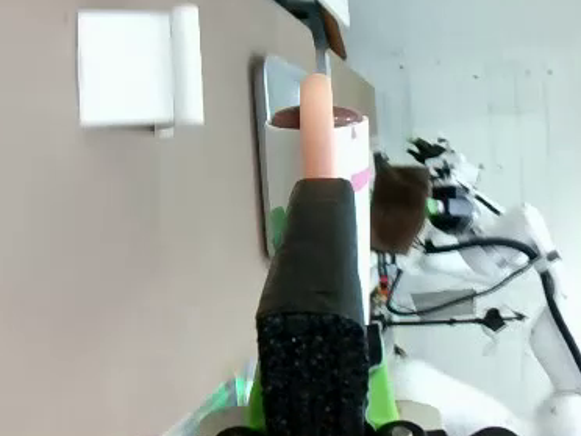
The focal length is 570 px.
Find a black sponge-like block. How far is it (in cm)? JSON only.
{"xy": [311, 353], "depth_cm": 10.6}
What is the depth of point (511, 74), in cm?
356.3
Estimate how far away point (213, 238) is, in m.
0.728
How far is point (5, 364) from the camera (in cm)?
37.1
